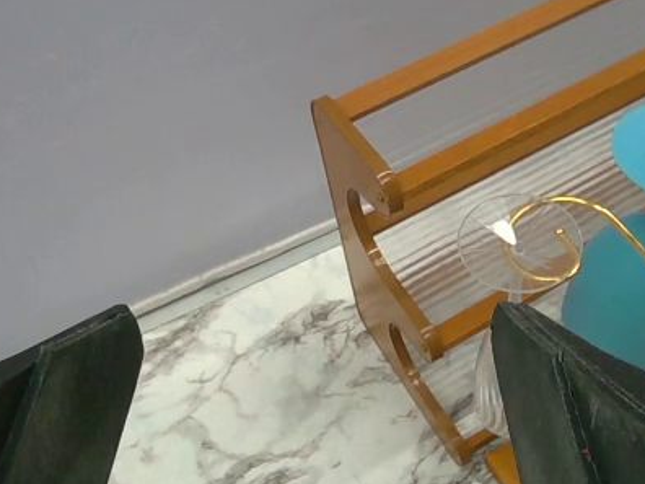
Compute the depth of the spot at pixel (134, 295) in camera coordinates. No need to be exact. Maybe 74 cm.
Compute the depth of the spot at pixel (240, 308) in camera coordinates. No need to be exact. Maybe 72 cm.
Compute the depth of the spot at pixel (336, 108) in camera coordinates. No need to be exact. Maybe 43 cm.
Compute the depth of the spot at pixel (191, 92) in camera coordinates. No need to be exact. Maybe 58 cm.
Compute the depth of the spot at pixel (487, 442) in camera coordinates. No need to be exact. Maybe 57 cm.
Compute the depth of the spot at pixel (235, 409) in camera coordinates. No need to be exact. Maybe 64 cm.
